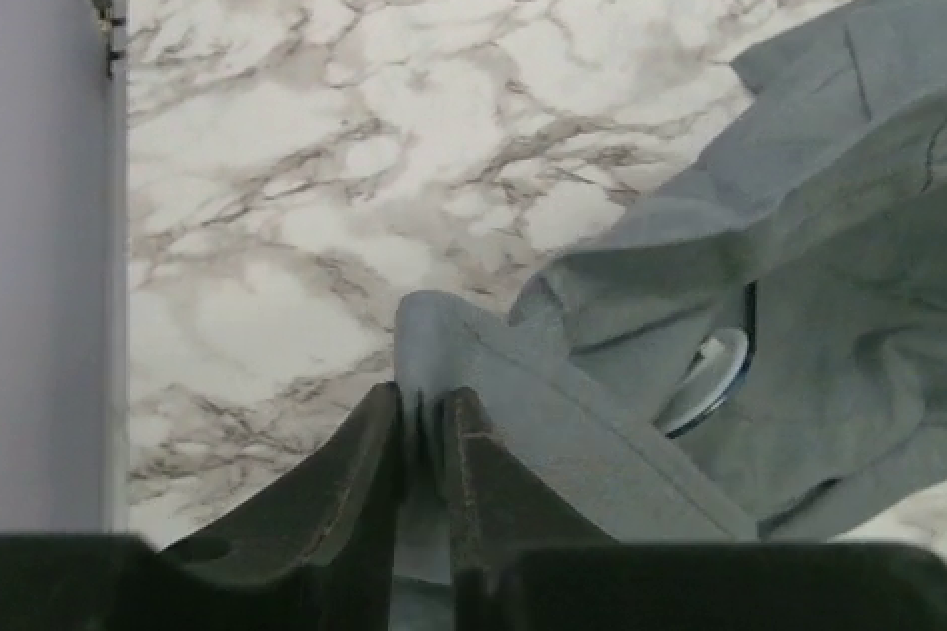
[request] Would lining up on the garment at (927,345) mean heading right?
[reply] yep
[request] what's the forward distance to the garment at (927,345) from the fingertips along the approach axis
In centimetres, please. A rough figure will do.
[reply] 14 centimeters
